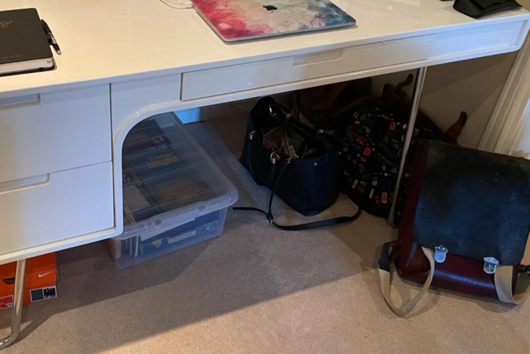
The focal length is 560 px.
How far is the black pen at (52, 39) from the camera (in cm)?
114.5
